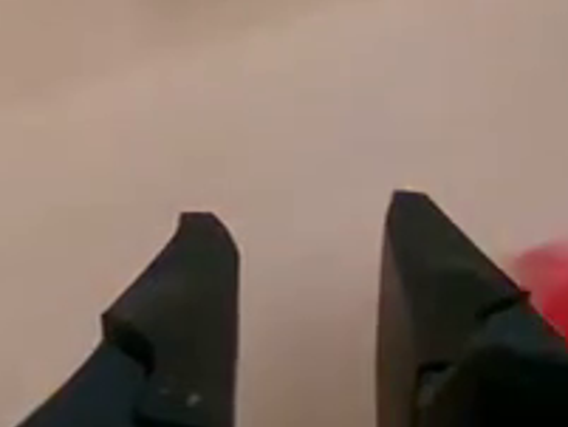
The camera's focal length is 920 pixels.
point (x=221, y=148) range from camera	198 mm
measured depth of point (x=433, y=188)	194 mm
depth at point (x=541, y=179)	193 mm
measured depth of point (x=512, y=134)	195 mm
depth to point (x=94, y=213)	197 mm
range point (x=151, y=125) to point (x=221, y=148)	16 mm
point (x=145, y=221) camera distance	196 mm
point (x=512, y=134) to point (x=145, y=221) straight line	77 mm
